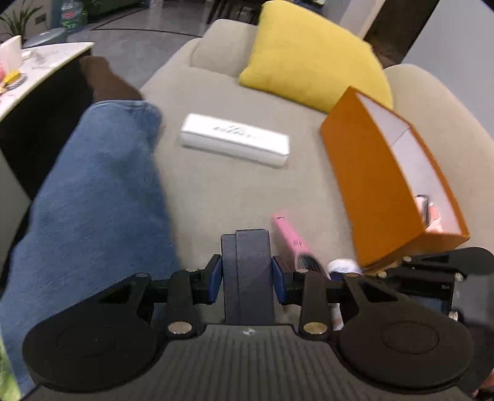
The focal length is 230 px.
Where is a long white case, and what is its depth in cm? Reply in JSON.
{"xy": [234, 139], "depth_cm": 29.1}
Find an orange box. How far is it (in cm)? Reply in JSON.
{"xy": [379, 191], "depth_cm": 25.8}
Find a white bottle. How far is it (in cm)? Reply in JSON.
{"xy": [342, 267], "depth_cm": 23.1}
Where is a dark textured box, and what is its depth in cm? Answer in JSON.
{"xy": [247, 262], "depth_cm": 13.6}
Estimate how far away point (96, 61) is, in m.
0.313
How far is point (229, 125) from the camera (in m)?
0.294
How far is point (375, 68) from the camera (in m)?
0.454
